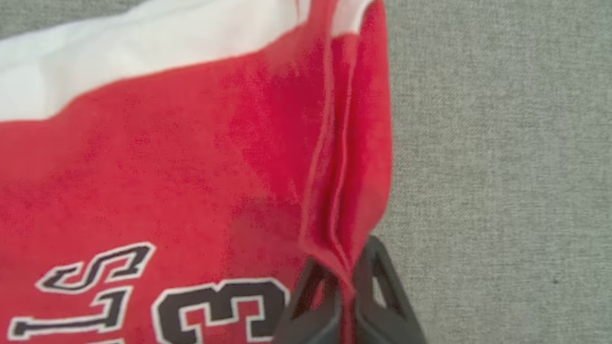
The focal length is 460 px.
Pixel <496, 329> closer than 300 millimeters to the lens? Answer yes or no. yes
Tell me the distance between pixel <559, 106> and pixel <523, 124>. Roughly 17 millimeters.
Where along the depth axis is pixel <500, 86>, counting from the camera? Somewhere near 166 millimeters.
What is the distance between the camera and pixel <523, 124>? About 165 millimeters.
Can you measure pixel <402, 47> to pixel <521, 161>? Estimated: 59 millimeters.
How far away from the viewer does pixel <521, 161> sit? About 162 millimeters from the camera.
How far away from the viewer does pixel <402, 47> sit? About 163 millimeters.
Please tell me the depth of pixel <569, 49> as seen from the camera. I'd estimate 173 millimeters.
